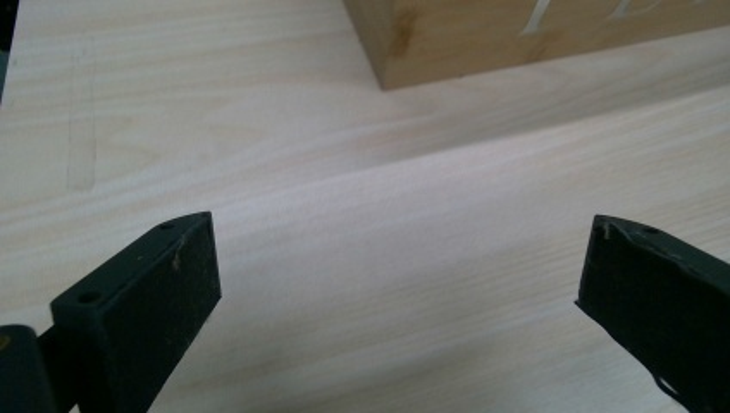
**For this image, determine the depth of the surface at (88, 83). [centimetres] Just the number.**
15.8

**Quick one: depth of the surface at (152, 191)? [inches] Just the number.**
5.3

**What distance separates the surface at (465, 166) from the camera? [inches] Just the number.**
5.8

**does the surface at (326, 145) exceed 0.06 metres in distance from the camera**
Yep.

